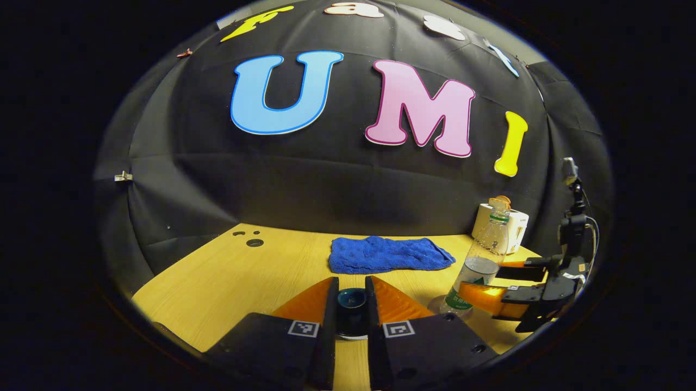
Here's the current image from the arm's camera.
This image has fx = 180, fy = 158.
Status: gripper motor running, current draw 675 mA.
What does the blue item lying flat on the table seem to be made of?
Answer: It seems to be made of soft fabric, like a towel.
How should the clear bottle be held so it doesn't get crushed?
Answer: Grip it gently around the middle.
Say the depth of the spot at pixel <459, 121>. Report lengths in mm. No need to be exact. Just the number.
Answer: 434
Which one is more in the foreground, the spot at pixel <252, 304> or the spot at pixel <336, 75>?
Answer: spot at pixel <252, 304>
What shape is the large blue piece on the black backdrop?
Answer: It is shaped like the letter U.
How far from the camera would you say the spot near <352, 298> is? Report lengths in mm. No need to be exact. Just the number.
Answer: 106
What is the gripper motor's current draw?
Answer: 675 mA
